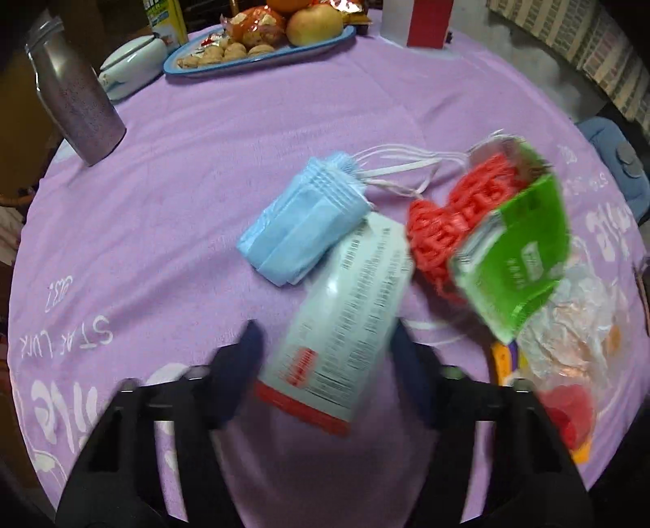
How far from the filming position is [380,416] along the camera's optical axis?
10.6cm

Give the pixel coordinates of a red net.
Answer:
(455, 215)

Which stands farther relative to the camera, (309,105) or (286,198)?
(309,105)

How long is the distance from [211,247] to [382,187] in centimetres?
11.3

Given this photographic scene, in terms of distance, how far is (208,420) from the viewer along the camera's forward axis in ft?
0.207

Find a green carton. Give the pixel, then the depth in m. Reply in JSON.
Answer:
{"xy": [516, 252], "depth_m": 0.082}

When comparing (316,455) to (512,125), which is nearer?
(316,455)

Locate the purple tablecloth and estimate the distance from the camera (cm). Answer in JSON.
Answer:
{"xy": [203, 171], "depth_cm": 16.9}

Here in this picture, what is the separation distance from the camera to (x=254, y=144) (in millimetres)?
179

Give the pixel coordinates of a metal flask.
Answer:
(77,102)

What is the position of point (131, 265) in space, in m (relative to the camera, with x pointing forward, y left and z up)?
(0.136, 0.134, -0.003)

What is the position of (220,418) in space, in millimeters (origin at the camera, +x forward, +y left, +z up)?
(70, 36, -55)

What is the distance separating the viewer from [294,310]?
0.126m

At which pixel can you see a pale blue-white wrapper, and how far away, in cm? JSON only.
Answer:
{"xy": [349, 321], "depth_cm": 11.5}

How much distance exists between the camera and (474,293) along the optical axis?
0.088 metres

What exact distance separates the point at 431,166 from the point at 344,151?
6.7 centimetres

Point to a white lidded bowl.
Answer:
[130,65]

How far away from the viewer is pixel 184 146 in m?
0.184

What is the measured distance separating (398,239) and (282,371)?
87 mm

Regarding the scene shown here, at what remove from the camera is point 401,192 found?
0.493 ft

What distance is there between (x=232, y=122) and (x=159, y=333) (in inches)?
7.26

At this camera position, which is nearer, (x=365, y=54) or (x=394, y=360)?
(x=394, y=360)

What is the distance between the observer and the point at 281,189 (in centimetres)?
15.6
